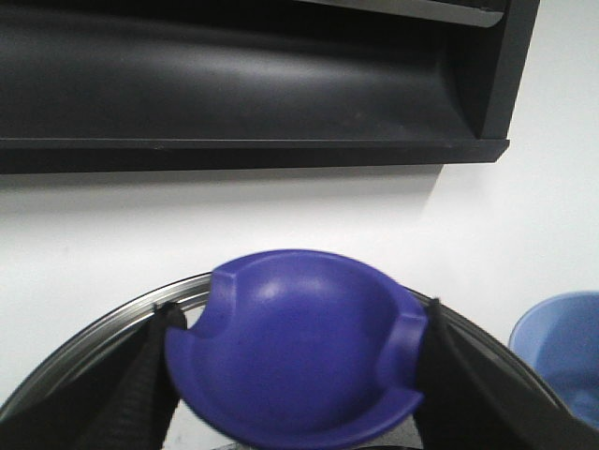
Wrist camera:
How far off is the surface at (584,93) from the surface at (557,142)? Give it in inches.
That's roughly 2.6 in.

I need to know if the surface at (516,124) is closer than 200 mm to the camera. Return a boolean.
false

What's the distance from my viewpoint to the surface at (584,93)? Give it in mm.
Its depth is about 565 mm.

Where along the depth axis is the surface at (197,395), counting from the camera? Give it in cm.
8.3 cm or so.

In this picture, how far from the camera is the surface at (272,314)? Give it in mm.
The depth is 112 mm.

